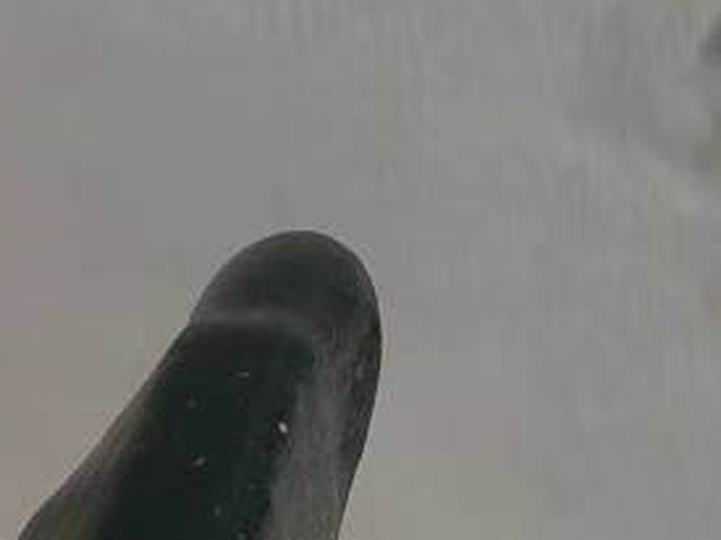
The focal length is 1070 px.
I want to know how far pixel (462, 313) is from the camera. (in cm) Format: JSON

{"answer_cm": 22.0}

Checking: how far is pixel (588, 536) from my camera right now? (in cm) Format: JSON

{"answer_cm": 26.3}

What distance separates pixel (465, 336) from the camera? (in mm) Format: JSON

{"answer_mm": 224}

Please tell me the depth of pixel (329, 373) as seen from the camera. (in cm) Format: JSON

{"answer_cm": 8.1}

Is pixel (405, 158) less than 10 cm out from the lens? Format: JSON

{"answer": false}

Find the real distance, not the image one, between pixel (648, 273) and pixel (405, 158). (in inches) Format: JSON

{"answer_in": 2.2}

